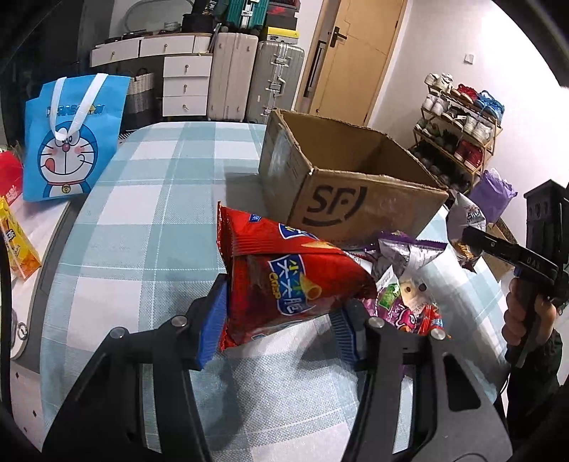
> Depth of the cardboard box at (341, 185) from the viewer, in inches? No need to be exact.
Roughly 7 in.
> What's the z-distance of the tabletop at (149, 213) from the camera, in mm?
Estimated at 229 mm.
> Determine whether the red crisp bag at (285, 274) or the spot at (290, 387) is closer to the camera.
Going with the red crisp bag at (285, 274).
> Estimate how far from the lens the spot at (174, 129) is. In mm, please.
Its depth is about 405 mm.
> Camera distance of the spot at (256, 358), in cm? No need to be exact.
15 cm or so.
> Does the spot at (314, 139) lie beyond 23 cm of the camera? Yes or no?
yes
